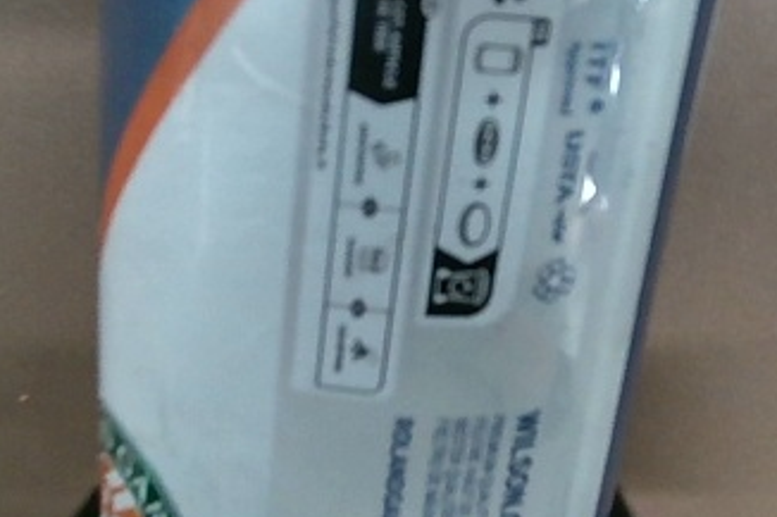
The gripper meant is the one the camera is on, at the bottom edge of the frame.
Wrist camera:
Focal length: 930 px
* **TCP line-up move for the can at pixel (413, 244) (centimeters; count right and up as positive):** (+1.0, +6.0)
